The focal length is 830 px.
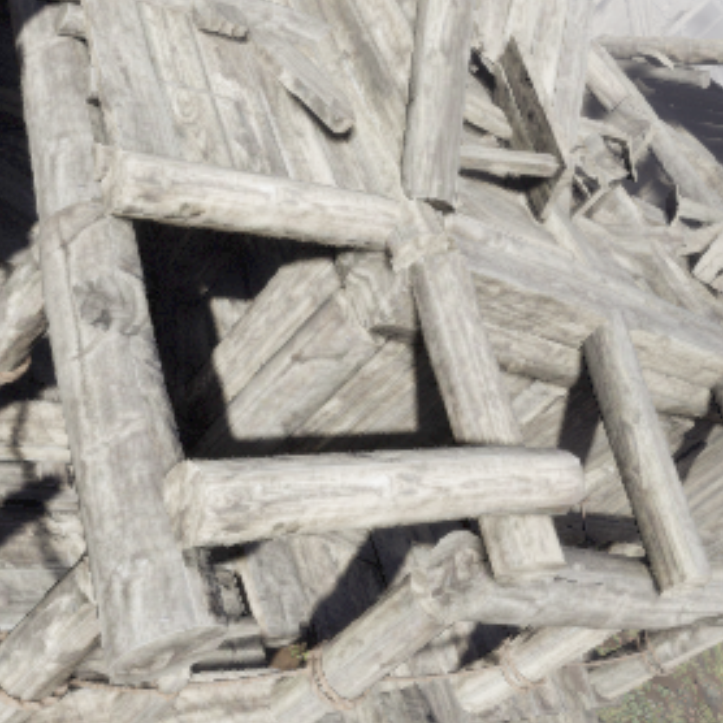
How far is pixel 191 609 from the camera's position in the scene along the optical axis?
150 inches

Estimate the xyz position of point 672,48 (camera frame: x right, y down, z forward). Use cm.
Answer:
(560, -563, 1572)

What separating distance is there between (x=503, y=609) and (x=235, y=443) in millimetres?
2658

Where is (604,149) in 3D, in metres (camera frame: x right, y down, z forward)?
(2.54, -2.20, 9.04)

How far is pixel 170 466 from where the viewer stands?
168 inches

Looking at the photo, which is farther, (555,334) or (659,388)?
(659,388)

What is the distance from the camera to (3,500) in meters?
6.27

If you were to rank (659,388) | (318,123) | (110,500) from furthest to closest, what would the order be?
(659,388) → (318,123) → (110,500)

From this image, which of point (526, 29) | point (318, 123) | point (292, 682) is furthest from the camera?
point (526, 29)

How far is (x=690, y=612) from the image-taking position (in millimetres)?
7210

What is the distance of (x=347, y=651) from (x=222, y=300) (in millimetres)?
4614

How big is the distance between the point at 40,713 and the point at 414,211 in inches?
172

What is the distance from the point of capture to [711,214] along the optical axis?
37.1 ft

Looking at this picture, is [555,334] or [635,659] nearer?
[555,334]

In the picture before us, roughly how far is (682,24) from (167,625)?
7517 cm

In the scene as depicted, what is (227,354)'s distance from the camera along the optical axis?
7.39 metres

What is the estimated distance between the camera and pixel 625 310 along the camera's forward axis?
7.87 meters

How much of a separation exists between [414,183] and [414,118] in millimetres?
526

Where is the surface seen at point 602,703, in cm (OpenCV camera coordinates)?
(265, 382, 915)

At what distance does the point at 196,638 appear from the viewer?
389cm

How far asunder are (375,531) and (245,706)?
267 centimetres

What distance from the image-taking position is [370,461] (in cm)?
441

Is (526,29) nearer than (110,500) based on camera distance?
No
